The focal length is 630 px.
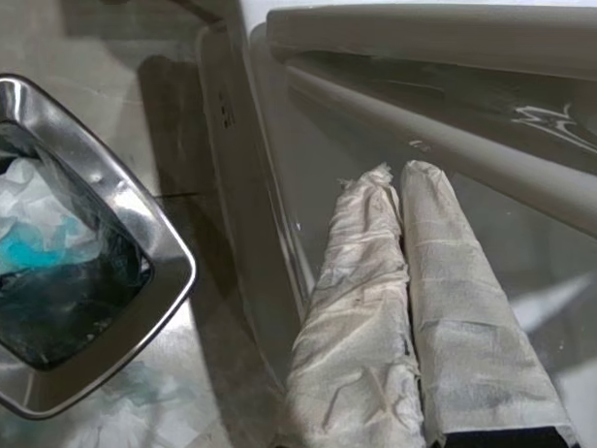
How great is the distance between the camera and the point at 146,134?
78.1 centimetres

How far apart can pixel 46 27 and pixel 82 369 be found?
0.487m

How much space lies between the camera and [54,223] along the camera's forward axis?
0.561 metres

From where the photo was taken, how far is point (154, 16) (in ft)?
2.625

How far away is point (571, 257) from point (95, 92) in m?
0.570

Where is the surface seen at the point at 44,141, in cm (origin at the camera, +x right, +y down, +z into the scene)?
(-18.9, -6.2, 48.3)

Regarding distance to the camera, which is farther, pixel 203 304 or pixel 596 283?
pixel 203 304

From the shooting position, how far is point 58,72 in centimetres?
77.2

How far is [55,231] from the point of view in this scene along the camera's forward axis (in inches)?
21.95

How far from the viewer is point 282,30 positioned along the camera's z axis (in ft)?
1.132

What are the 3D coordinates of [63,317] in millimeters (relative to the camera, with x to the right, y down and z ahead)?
(-182, 73, 501)

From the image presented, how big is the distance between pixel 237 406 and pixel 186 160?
1.007 feet

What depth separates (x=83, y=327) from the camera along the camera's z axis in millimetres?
491

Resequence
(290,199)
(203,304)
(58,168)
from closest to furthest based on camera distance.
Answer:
(290,199)
(58,168)
(203,304)

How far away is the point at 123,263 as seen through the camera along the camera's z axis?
0.521 meters

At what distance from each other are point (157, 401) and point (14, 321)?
304 mm
